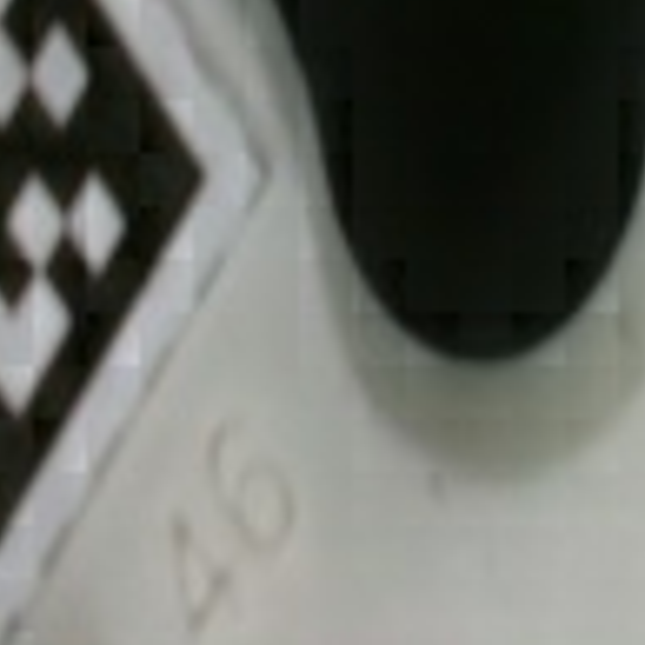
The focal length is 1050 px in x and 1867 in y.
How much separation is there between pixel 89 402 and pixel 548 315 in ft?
0.206

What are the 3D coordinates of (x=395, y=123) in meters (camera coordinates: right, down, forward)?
(0.008, -0.012, 0.116)

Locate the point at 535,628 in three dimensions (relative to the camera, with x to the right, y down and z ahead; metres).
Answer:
(0.015, 0.012, 0.073)

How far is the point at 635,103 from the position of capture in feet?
0.371

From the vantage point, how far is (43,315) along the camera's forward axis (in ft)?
0.229

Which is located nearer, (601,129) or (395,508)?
(395,508)

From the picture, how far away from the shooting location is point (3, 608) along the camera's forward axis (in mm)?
75

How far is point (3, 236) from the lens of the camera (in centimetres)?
6.9

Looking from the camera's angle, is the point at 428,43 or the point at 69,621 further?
the point at 428,43

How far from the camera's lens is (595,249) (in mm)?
117

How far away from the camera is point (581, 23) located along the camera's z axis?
112 mm

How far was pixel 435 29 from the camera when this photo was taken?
11.3 cm

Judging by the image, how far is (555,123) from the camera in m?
0.115

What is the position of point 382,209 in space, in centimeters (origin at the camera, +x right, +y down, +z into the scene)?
(0.7, -0.7, 11.8)

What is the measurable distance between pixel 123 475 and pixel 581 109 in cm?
6.2

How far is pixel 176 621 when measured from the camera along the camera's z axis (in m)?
0.074

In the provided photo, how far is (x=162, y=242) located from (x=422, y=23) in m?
0.052

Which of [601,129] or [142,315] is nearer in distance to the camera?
[142,315]

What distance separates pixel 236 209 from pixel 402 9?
0.050 meters
